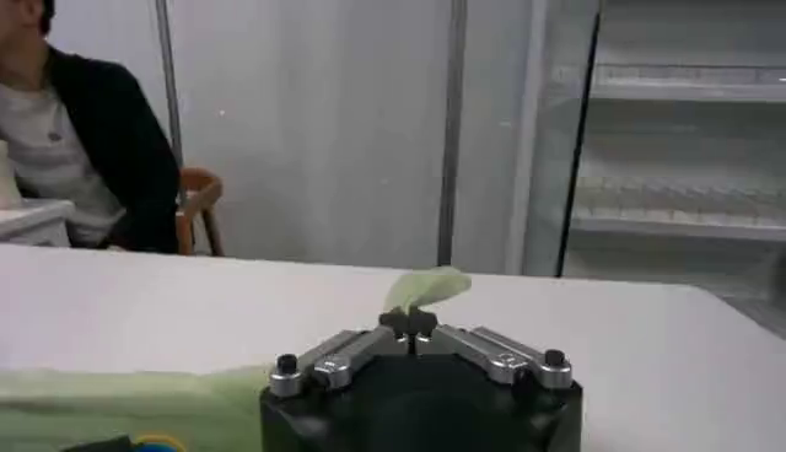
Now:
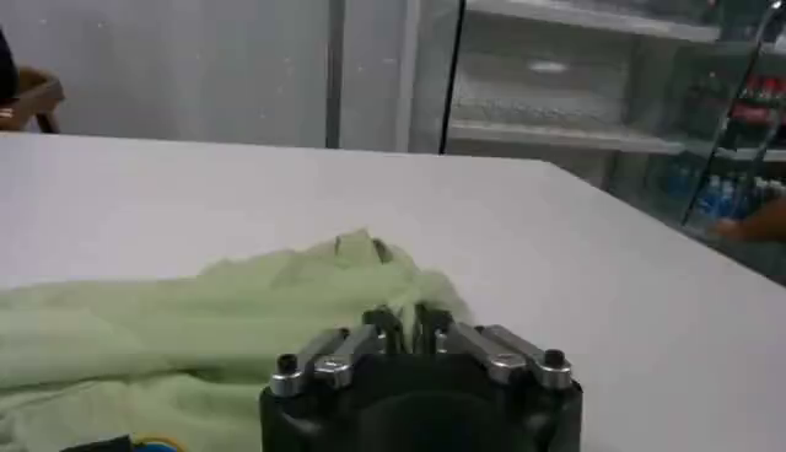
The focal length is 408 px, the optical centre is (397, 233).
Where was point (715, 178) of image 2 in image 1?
out of view
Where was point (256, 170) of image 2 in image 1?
[363, 304]
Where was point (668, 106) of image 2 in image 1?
out of view
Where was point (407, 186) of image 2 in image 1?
[521, 331]
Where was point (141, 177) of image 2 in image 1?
[259, 315]
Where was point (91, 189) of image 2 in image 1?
[215, 332]
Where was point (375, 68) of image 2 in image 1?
[491, 151]
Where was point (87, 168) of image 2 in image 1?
[217, 302]
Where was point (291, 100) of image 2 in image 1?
[409, 183]
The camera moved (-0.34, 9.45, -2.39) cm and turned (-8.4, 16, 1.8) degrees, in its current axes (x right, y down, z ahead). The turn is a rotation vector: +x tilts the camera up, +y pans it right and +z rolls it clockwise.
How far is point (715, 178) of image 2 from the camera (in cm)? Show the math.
In image 1: out of view, so can't triangulate
Depth by eye ≈ 154.9 cm
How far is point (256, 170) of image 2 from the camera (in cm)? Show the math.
In image 1: (363, 304)
Lens distortion: small
Corrected for the turn = (363, 304) rotated by (8.4, -16, -1.8) degrees = (245, 249)
Parallax in y = 249 − 170 = 79 px
Pixels from centre = 249 − 233 = 16 px
Depth = (focal length × move down − pixels from centre × move ahead) / parallax = (408 × 9.45 − 16 × (-2.39)) / 79 = (3855.6 − (-38.24)) / 79 = 3893.84 / 79 = 49.3 cm
